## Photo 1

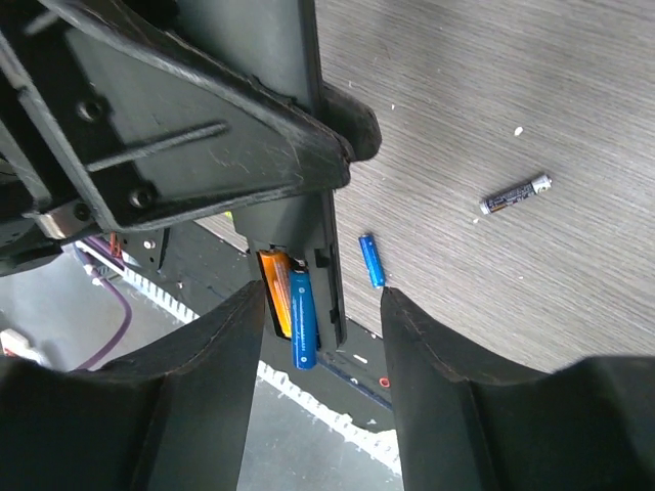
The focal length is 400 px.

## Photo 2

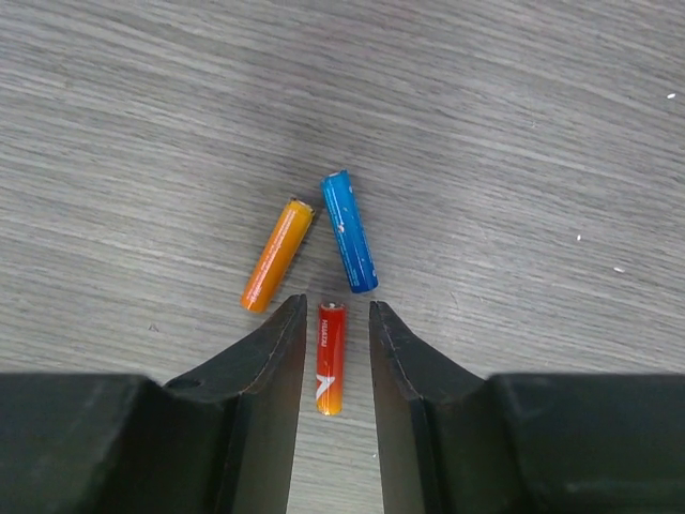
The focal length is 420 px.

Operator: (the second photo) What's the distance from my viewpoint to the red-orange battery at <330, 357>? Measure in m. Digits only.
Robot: 0.154
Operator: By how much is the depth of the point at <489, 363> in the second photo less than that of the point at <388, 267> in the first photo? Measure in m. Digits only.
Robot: 0.144
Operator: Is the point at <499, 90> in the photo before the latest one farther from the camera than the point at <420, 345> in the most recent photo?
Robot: Yes.
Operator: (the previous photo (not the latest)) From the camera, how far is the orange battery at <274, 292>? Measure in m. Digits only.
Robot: 0.157
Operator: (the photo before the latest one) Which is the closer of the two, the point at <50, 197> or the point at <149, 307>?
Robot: point at <50, 197>
